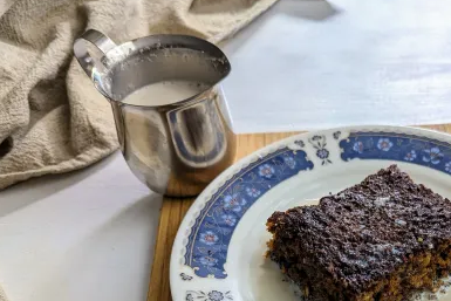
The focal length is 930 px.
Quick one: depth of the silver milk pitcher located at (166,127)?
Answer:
0.461 m
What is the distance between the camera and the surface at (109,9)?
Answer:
0.567 m
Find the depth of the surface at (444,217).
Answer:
0.451 m
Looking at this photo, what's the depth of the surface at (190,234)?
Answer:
0.460 m
